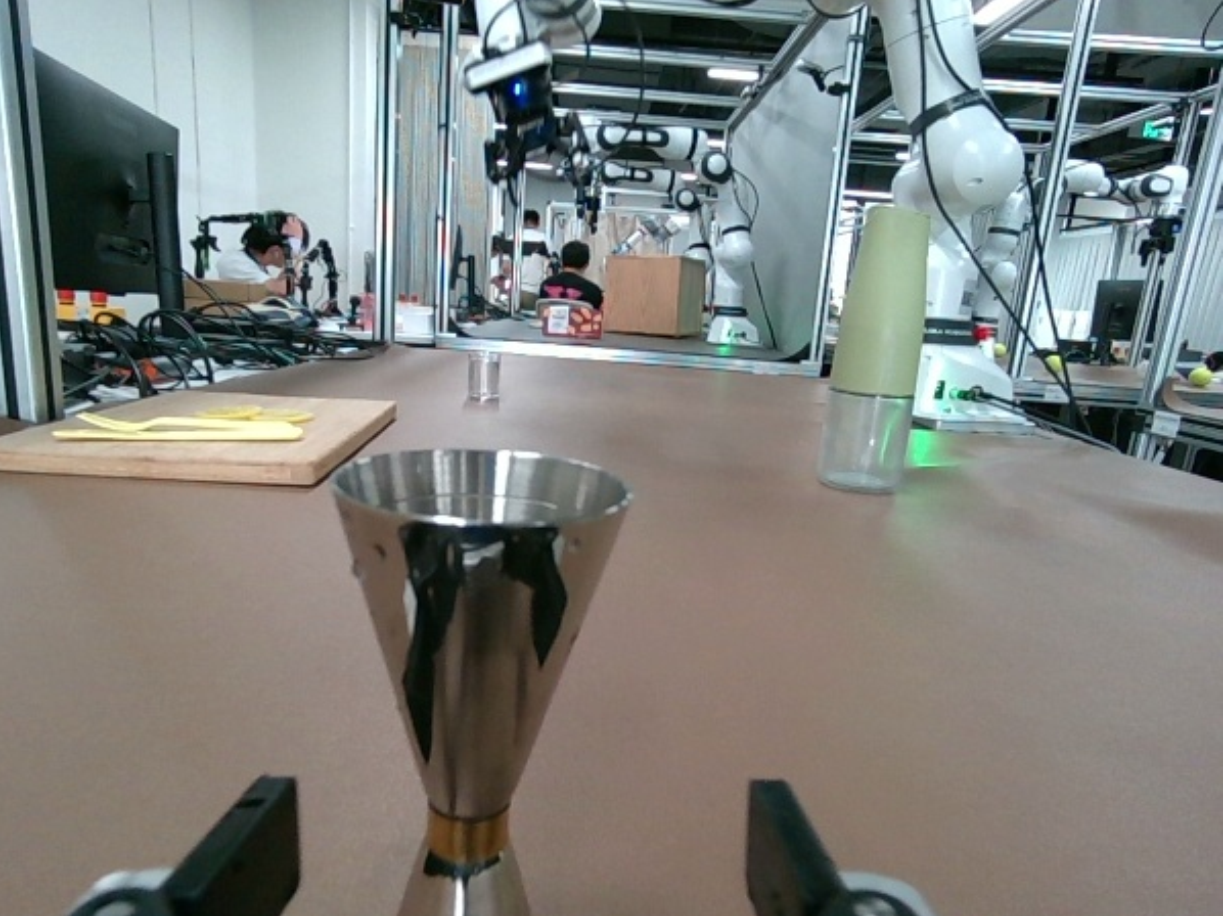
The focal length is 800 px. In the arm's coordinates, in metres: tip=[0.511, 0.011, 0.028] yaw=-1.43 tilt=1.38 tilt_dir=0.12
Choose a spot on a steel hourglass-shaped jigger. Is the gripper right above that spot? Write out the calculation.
Steel hourglass-shaped jigger: at (477, 651)
Spot straight below the gripper: (523, 883)
Offset right in the picture ≈ -0.007 m
Offset up in the picture ≈ -0.024 m, ignoring height (the point only appears above the landing spot because of the viewpoint)
Picture right, in the arm's axes = (cos(yaw), sin(yaw)) = (cos(-1.43), sin(-1.43)) = (0.140, -0.990)
Picture up, in the arm's axes = (-sin(yaw), cos(yaw)) = (0.990, 0.140)
Move = offset right · picture right + offset up · picture up = -0.007 · (0.140, -0.990) + (-0.024) · (0.990, 0.140) = (-0.025, 0.004) m
Target = tip + move = (0.511, 0.011) + (-0.025, 0.004) = (0.486, 0.015) m
Distance to move = √((-0.025)² + 0.004²) = 0.025 m
Lined up (within 0.02 m)? 0.025 ≥ 0.02, so no
